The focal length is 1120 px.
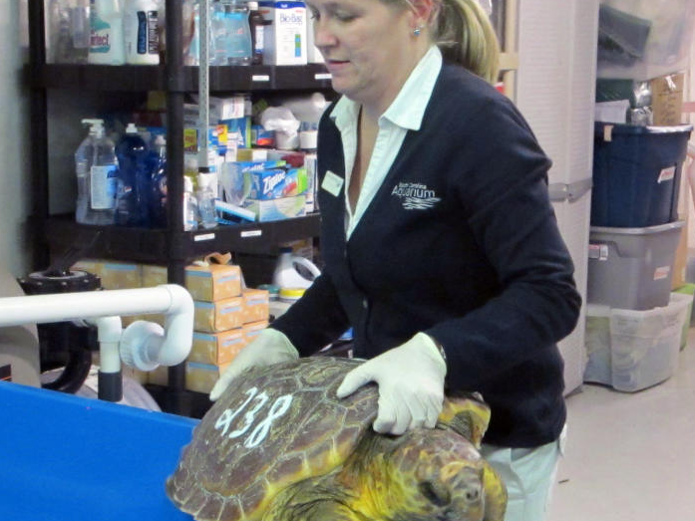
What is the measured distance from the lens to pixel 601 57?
4.50 meters

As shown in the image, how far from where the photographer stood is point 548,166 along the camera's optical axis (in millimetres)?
1323

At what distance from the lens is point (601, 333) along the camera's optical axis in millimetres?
4417

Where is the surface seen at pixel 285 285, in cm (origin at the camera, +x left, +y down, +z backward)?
(18, 7, -317)

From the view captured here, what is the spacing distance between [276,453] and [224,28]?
181 centimetres

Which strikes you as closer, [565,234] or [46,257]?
[46,257]

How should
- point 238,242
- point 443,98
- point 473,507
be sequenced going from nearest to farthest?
point 473,507 → point 443,98 → point 238,242

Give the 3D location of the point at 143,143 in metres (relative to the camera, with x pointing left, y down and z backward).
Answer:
(0.52, -0.30, -2.87)

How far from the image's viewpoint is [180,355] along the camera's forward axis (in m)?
1.69

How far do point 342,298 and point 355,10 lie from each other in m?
0.38

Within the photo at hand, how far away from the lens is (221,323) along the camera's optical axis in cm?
285

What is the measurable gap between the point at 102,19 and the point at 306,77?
0.54 meters

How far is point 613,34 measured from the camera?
14.5 feet

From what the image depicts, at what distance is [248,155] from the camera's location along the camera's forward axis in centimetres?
295

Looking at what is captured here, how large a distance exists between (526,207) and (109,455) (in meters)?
0.61

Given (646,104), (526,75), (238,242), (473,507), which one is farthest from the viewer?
(646,104)

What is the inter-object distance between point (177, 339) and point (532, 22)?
8.31 feet

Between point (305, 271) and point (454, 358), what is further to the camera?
point (305, 271)

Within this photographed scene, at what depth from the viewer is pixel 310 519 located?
1171mm

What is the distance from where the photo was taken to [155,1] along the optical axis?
2.77 meters

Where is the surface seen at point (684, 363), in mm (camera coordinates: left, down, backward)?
(-1453, 443, -4767)

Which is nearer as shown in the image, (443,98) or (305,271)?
(443,98)

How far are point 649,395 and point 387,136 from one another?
324 centimetres
